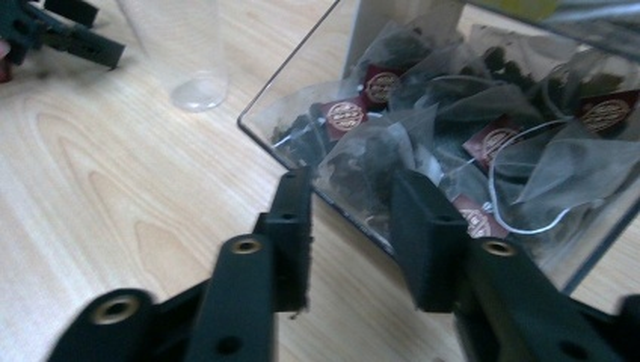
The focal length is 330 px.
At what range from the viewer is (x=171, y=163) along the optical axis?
227mm

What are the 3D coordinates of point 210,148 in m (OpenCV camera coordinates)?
(-0.079, -0.023, 0.237)

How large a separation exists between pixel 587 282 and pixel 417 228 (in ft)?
0.54

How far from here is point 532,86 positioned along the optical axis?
132mm

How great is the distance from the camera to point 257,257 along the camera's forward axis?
67 mm

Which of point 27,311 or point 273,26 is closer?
point 27,311

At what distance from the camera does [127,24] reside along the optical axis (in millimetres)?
346

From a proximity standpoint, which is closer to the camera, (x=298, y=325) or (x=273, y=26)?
(x=298, y=325)

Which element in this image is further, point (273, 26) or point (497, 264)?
point (273, 26)

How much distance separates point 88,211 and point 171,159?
2.34 inches

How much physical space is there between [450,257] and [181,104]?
242 mm

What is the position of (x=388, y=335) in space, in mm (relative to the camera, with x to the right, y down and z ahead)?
(34, 76, 160)

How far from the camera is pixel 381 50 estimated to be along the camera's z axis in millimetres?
159

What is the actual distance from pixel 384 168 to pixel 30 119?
0.939 feet

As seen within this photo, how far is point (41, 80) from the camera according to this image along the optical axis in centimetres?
28.5

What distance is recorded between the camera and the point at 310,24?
351mm

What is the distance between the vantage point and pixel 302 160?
15.1 cm
